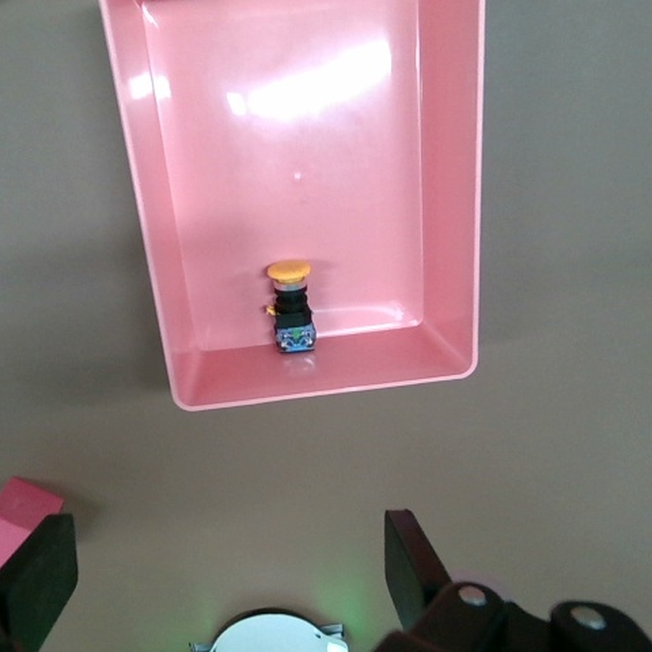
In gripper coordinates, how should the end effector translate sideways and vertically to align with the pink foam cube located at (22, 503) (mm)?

Left by 231 millimetres; down by 158 millimetres.

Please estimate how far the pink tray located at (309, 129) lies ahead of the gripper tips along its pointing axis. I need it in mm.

Approx. 302 millimetres.

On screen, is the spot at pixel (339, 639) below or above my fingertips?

Below.

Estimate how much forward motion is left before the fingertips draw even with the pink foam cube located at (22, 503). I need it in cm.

Approx. 34.9 centimetres.

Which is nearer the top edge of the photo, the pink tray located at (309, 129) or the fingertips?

The pink tray located at (309, 129).

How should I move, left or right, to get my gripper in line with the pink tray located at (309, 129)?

Right.

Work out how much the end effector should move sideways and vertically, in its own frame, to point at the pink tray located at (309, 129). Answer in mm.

Right by 51 millimetres; up by 193 millimetres.

